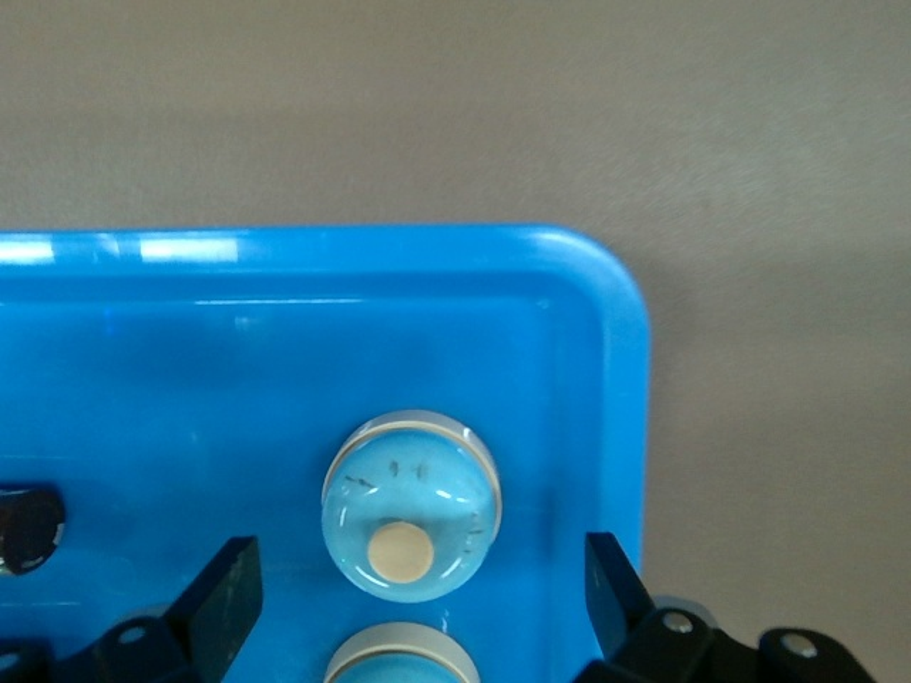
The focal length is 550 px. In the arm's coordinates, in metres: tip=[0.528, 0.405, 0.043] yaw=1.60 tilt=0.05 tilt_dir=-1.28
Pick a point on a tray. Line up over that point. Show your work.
Tray: pixel (191, 373)
Going straight down, the gripper lands at: (424, 536)
Error right in the picture: about -0.089 m
Error up in the picture: about 0.045 m
Picture right, in the arm's axes = (cos(yaw), sin(yaw)) = (cos(1.60), sin(1.60)) = (-0.029, 1.000)
Picture up, in the arm's axes = (-sin(yaw), cos(yaw)) = (-1.000, -0.029)
Move = error right * picture right + error up * picture up = -0.089 * (-0.029, 1.000) + 0.045 * (-1.000, -0.029) = (-0.042, -0.090) m
New position = tip + move = (0.528, 0.405) + (-0.042, -0.090) = (0.486, 0.315) m
Length of the move = sqrt((-0.042)^2 + (-0.090)^2) = 0.099 m
Already lined up (within 0.02 m)? 0.099 >= 0.02, so no
